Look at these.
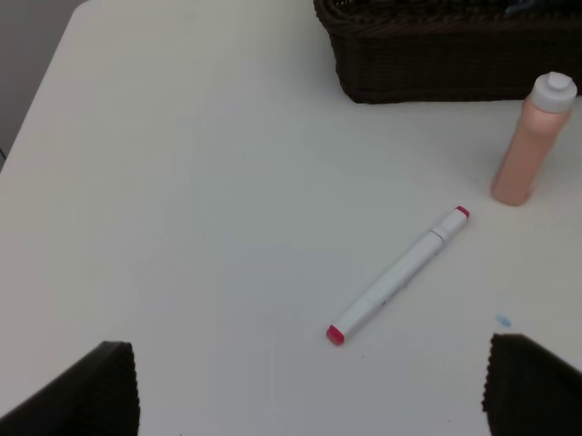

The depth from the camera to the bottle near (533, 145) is 41.7 cm.
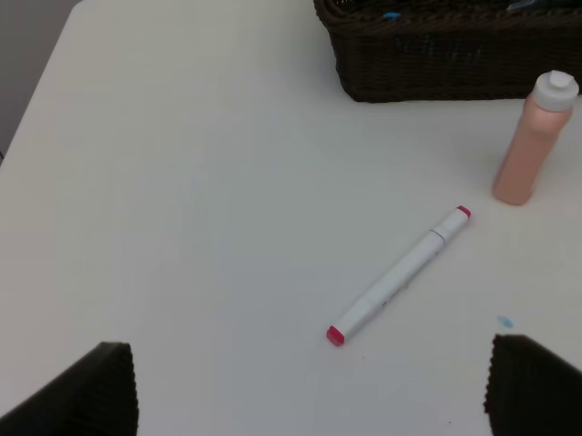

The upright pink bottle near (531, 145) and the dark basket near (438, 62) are 11.8 cm apart.
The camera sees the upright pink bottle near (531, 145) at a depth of 41.8 cm.
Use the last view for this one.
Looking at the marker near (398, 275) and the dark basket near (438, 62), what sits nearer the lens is the marker.
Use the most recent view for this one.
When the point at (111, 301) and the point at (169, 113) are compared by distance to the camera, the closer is the point at (111, 301).
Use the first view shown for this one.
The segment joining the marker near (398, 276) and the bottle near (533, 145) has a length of 14.1 cm.
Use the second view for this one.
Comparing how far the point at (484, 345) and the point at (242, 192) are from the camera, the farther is the point at (242, 192).
